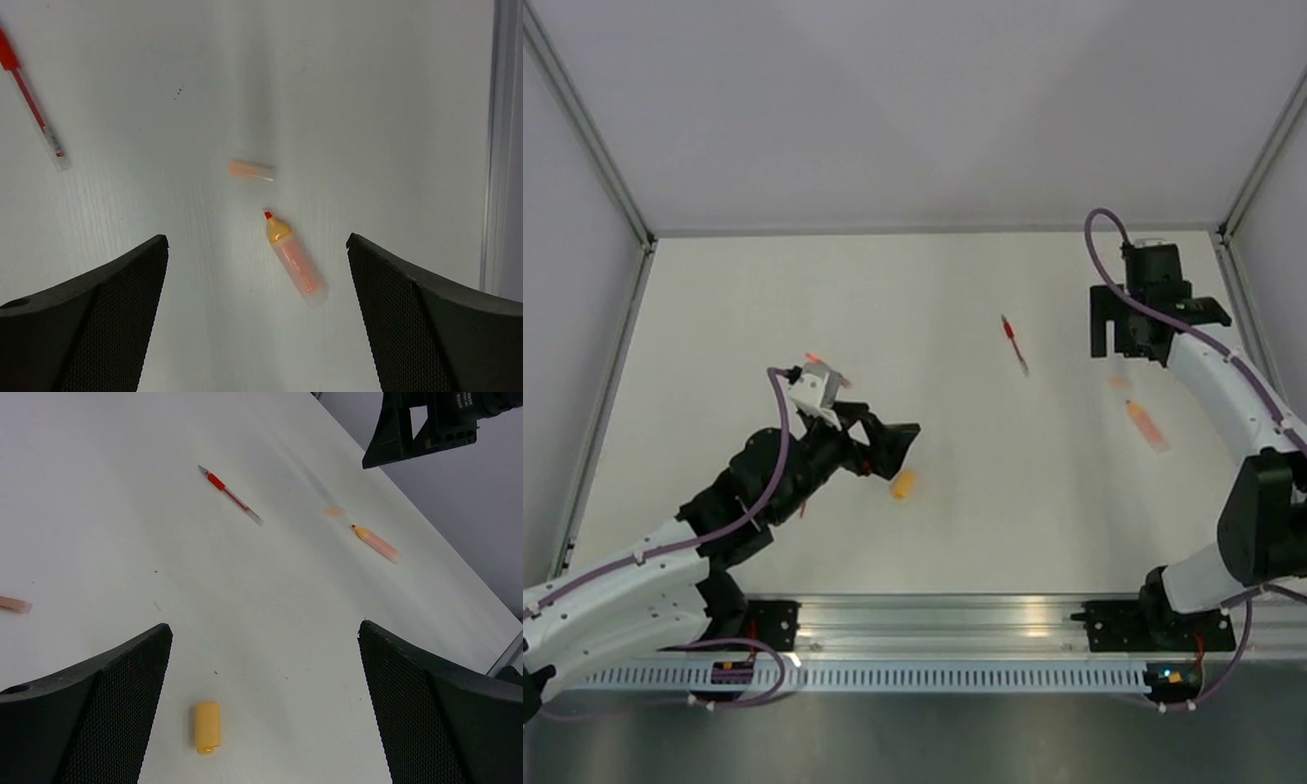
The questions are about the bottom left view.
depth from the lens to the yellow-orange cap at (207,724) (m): 0.295
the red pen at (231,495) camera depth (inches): 19.1
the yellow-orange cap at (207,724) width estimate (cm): 2.4
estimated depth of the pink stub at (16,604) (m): 0.300
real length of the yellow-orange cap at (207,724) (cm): 4.4
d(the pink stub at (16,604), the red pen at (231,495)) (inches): 12.0
